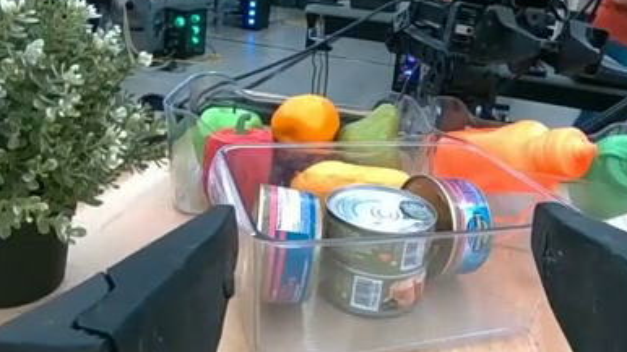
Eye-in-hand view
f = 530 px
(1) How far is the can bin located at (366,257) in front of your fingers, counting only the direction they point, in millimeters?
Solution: 177
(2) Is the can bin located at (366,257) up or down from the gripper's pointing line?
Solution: down
